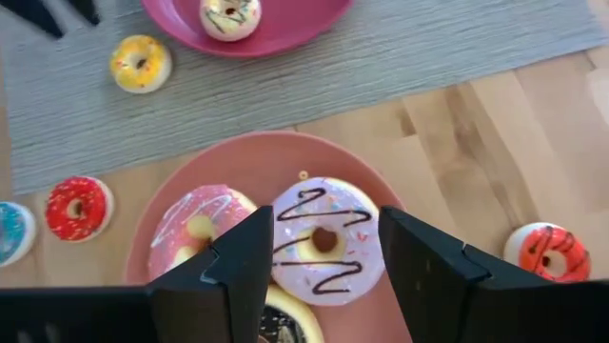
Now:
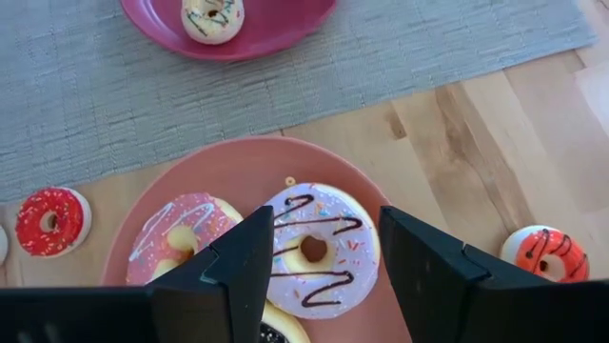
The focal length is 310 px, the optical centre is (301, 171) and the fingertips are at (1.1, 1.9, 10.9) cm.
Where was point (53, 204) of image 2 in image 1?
[79, 192]
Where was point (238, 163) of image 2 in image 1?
[254, 157]
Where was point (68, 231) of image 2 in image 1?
[93, 217]
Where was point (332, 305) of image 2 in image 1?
[341, 293]
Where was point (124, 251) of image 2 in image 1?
[146, 237]
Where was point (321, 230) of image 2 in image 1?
[332, 222]
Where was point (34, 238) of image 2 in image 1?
[62, 224]
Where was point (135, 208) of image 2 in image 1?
[156, 198]
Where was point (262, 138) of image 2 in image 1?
[276, 134]
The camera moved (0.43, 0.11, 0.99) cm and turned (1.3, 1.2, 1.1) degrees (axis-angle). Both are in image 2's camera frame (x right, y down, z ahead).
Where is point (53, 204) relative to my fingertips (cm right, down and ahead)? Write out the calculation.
Match in image 1: (79, 192)
Lens distortion: small
Without the rotation = (79, 192) rotated by (-1.3, -1.2, -1.1) degrees = (69, 204)
Shift in x = 69 − 53 = 16 px
Pixels from centre = 69 − 301 = -232 px
Depth = (focal length × move right − pixels from centre × move ahead) ÷ shift = (310 × 0.43 − (-232) × 0.99) ÷ 16 = (133.3 − (-229.68)) ÷ 16 = 362.98 ÷ 16 = 22.7 cm
Right of the camera ≈ -18.4 cm
Down from the camera ≈ 2.4 cm
From the fingertips = (right, down, depth) − fingertips = (-18.4, 2.4, 22.7) − (1.1, 1.9, 10.9) = (-19.5, 0.5, 11.8) cm
Between the fingers? no
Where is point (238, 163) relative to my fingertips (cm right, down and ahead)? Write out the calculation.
Match in image 1: (254, 157)
Lens distortion: small
Without the rotation = (254, 157) rotated by (-1.3, -1.2, -1.1) degrees = (247, 165)
Shift in x = 247 − 238 = 9 px, too small to triangulate
Depth by eye ≈ 21.7 cm
Right of the camera = (x − centre x) × depth ÷ focal length = (238 − 301) × 21.7 ÷ 310 = -4.4 cm
Down from the camera = (y − centre y) × depth ÷ focal length = (163 − 171) × 21.7 ÷ 310 = -0.6 cm
From the fingertips = (right, down, depth) − fingertips = (-4.4, -0.6, 21.7) − (1.1, 1.9, 10.9) = (-5.5, -2.5, 10.8) cm
Between the fingers? no
